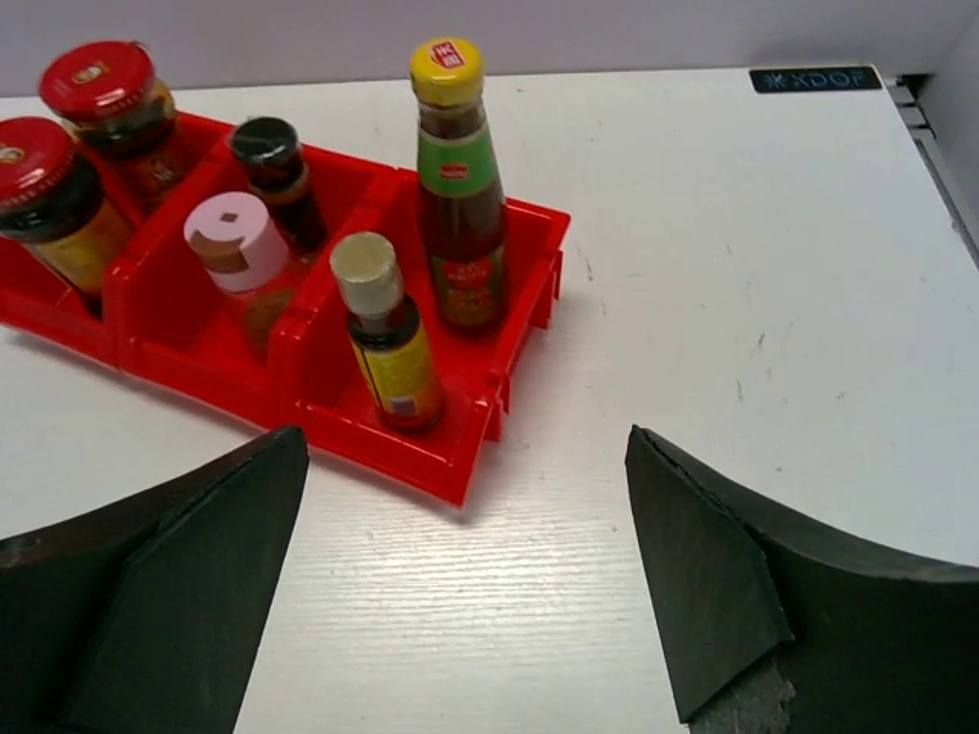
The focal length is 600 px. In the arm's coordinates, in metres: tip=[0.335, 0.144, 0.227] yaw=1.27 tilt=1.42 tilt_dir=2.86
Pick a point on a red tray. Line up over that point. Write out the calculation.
Red tray: pixel (169, 335)
Spot straight below the gripper: (505, 602)
Error right in the picture ≈ -0.219 m
Error up in the picture ≈ 0.158 m
Picture right, in the arm's axes = (cos(yaw), sin(yaw)) = (cos(1.27), sin(1.27)) = (0.296, 0.955)
Picture up, in the arm's axes = (-sin(yaw), cos(yaw)) = (-0.955, 0.296)
Move = error right * picture right + error up * picture up = -0.219 * (0.296, 0.955) + 0.158 * (-0.955, 0.296) = (-0.216, -0.162) m
Goal = tip + move = (0.335, 0.144) + (-0.216, -0.162) = (0.119, -0.018) m
Length of the move = sqrt((-0.216)^2 + (-0.162)^2) = 0.270 m
Lined up to begin with (within 0.02 m)? 0.270 >= 0.02, so no
